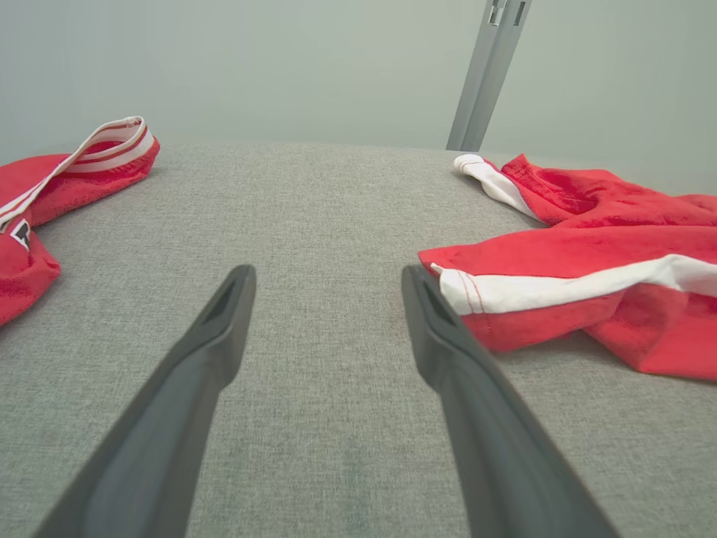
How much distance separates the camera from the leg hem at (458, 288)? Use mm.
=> 179 mm
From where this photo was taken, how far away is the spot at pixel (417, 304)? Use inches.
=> 3.7 in
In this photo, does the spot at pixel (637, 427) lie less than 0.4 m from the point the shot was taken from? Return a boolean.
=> True
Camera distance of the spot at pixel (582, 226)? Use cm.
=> 24.4 cm
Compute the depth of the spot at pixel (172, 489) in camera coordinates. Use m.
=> 0.058 m
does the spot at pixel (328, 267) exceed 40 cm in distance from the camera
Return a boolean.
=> False
